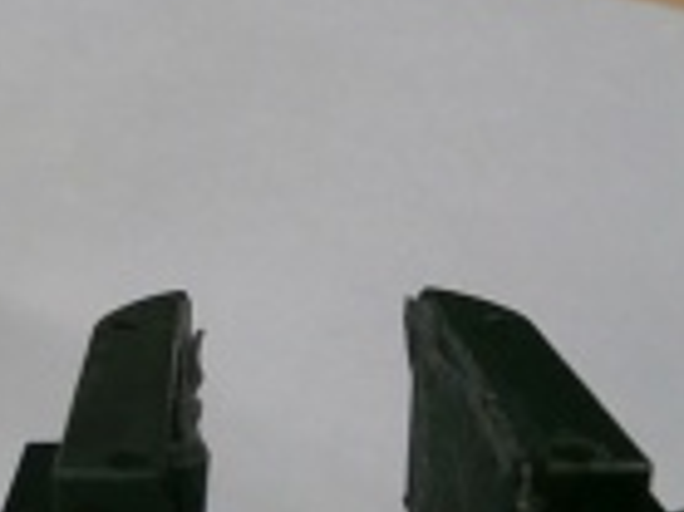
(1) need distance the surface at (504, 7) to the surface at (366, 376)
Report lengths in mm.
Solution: about 160 mm
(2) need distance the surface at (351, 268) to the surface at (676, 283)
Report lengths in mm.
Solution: about 78 mm
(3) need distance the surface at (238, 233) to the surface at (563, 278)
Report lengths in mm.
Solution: about 83 mm
